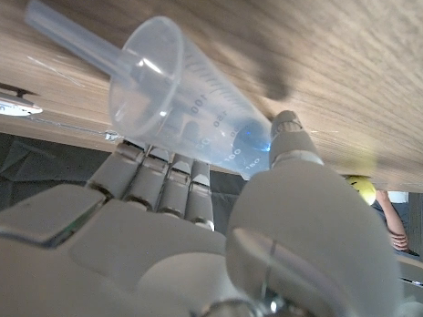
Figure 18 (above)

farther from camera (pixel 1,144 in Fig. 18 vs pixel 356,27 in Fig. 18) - Pixel 1,144 in Fig. 18
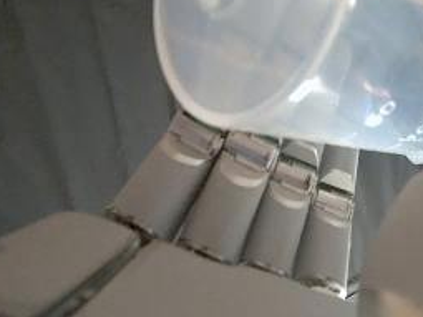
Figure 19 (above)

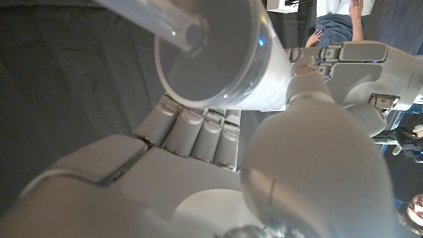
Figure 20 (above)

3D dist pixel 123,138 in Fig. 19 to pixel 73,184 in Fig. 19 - 9.8cm
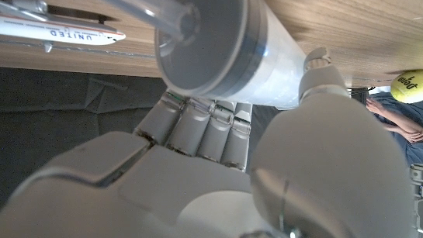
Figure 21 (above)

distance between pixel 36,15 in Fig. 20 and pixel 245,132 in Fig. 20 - 85.2cm
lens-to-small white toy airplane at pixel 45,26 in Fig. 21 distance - 14.9cm
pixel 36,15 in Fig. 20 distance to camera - 39.9cm
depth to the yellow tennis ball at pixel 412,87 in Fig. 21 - 33.0cm
